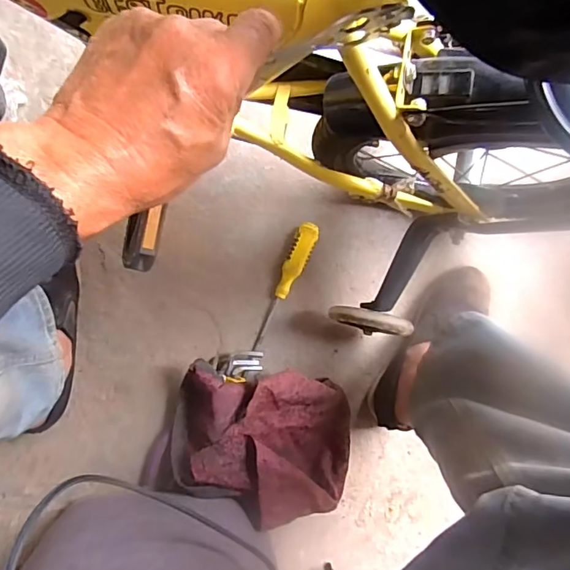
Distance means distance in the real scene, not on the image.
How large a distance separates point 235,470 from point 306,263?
285mm

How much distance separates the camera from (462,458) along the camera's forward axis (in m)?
0.423

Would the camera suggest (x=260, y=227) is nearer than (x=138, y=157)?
No

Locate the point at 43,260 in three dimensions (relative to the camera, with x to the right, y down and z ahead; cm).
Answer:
(-9.7, -1.0, 19.5)

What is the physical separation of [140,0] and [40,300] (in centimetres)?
35.9

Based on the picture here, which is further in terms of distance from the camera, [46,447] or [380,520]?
[380,520]

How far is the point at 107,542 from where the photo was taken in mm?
515

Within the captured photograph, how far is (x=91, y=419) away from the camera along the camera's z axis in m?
0.655

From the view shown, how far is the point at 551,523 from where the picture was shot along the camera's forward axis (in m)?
0.279

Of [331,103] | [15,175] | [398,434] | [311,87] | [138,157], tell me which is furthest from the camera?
[398,434]

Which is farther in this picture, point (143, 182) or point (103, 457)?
point (103, 457)

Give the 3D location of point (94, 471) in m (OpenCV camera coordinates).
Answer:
(-0.257, 0.251, 0.656)

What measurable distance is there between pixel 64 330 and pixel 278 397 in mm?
274

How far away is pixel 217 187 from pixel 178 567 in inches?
17.65

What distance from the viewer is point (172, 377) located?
26.34 inches

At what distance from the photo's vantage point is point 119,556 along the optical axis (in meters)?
0.495

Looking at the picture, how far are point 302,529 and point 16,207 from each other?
26.53 inches

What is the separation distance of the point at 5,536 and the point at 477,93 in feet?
2.461

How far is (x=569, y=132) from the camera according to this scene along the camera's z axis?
28.4 centimetres

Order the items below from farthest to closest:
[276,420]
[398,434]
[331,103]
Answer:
[398,434], [276,420], [331,103]

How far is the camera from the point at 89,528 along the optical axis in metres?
0.542

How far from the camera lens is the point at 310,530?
2.358 ft

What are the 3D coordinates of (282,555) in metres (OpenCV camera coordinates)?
(-0.004, 0.396, 0.713)
